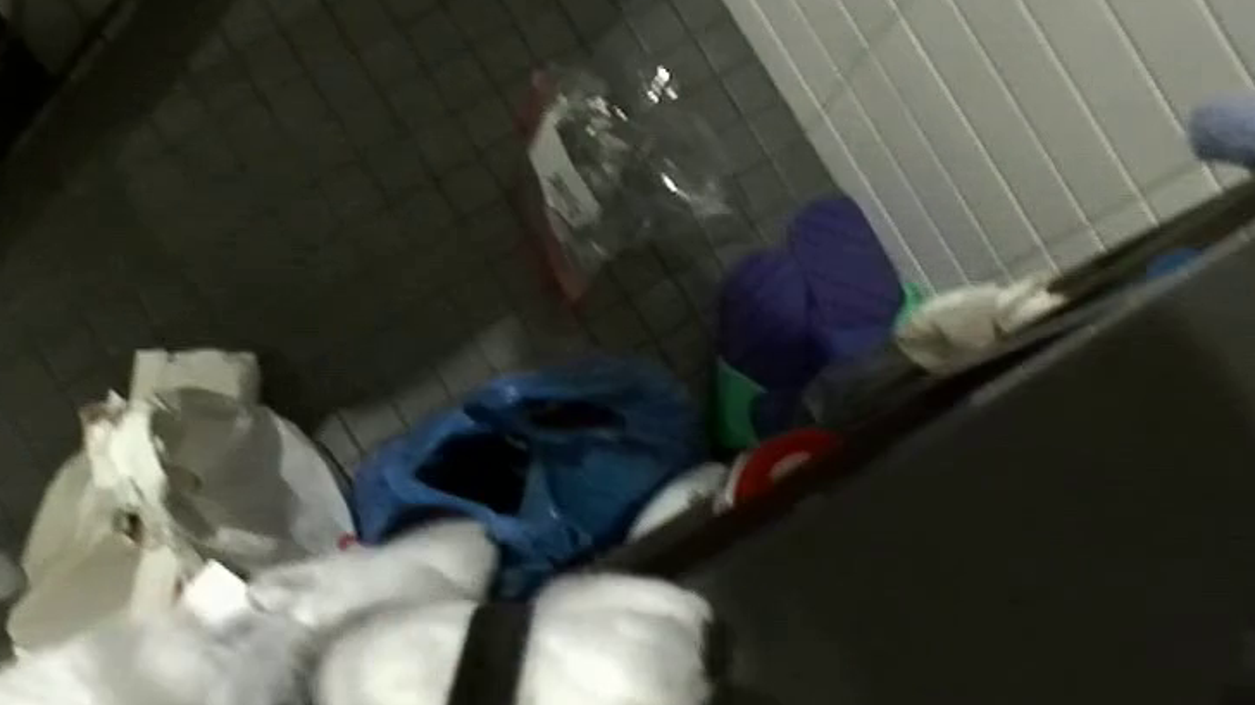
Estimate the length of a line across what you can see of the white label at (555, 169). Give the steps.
Real size ≈ 10.2 cm
Edges: (537, 132), (584, 228)
Apparent size = √((584 − 537)² + (228 − 132)²) = 107 px
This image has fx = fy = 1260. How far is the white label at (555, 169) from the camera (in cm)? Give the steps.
Distance from the camera = focal length × real size / apparent size = 1260 × 10.2 / 107 = 120.1 cm
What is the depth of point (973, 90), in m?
0.991
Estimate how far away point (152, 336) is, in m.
1.228
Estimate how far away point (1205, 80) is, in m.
0.762
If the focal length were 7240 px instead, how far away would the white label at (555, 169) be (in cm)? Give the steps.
Distance from the camera = focal length × real size / apparent size = 7240 × 10.2 / 107 = 690.2 cm
